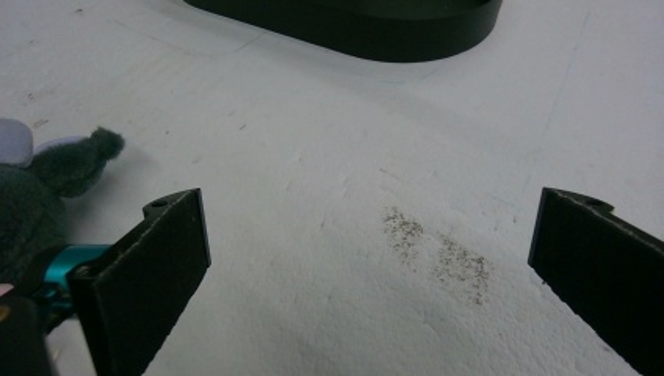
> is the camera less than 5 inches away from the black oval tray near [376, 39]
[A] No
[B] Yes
[A] No
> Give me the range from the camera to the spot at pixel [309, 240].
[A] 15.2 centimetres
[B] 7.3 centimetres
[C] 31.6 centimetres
[A] 15.2 centimetres
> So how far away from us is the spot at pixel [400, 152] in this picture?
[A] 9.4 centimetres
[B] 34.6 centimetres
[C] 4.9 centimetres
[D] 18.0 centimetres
[D] 18.0 centimetres
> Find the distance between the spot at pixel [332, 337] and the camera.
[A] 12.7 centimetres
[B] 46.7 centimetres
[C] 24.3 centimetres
[A] 12.7 centimetres
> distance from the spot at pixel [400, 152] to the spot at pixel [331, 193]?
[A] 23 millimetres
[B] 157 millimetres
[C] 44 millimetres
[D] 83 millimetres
[C] 44 millimetres
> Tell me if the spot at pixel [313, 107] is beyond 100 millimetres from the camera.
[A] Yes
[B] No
[A] Yes
